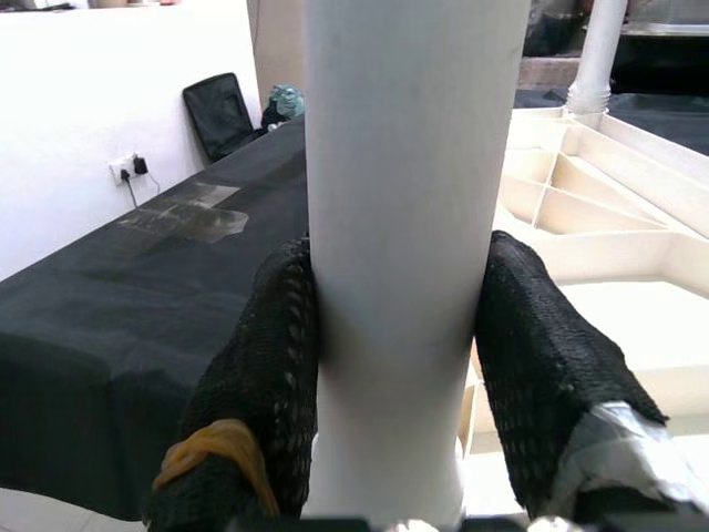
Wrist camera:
> Tell which is farther away: the surface at (126, 391) or the surface at (192, 407).
Farther: the surface at (126, 391)
> The surface at (458, 135) is how far from the camera? Answer in cm.
It's 6.5 centimetres away.
> For this image, is the surface at (452, 217) less than 4 centimetres away from the camera?
No
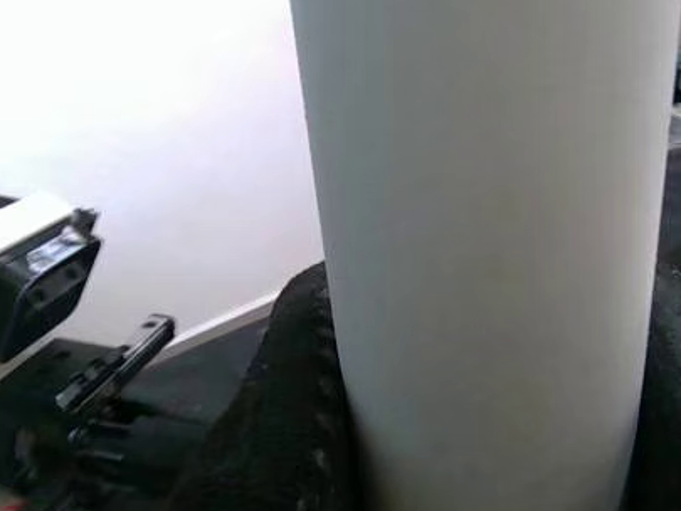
> Tell which is farther away: the surface at (525, 148) or the surface at (111, 405).
Farther: the surface at (111, 405)
> The surface at (612, 142) is how far from the camera? Answer in cm.
It's 5.3 centimetres away.
> For this image, is the surface at (582, 194) less than 2 centimetres away from the camera?
No
